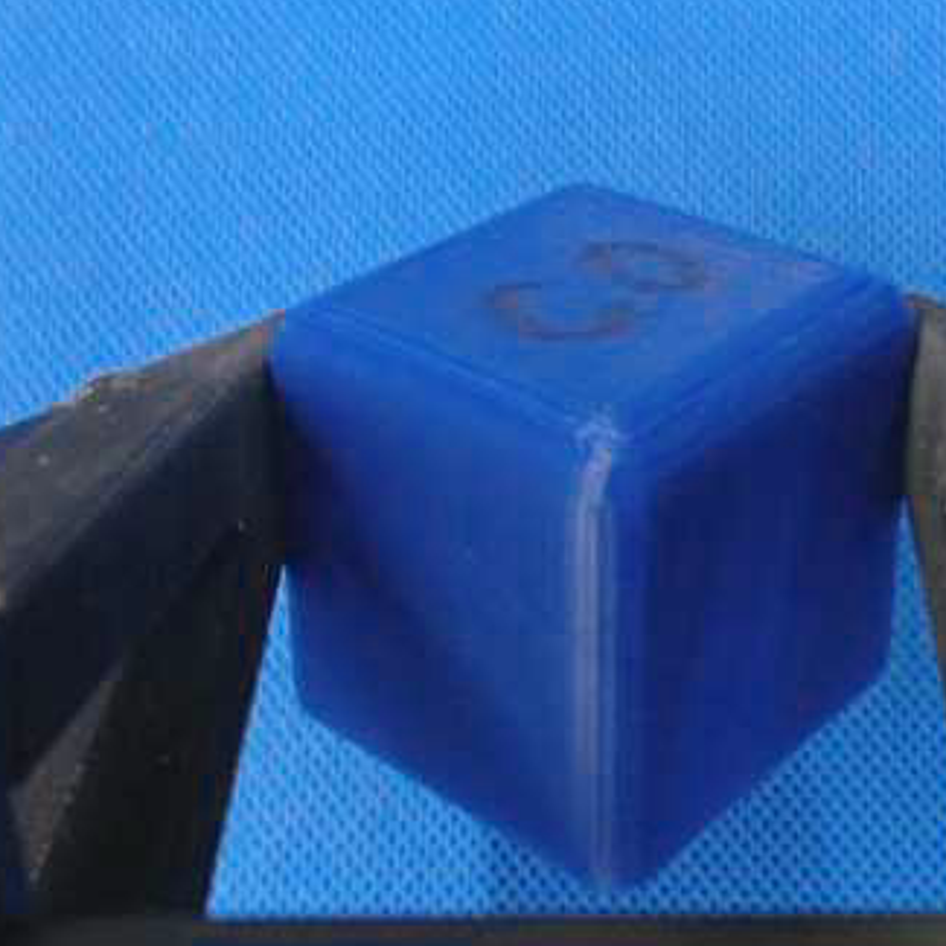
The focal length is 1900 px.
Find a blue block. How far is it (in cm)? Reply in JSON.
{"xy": [595, 429], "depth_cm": 12.0}
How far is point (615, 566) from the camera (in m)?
0.121
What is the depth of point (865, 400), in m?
0.139
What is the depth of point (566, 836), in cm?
13.2
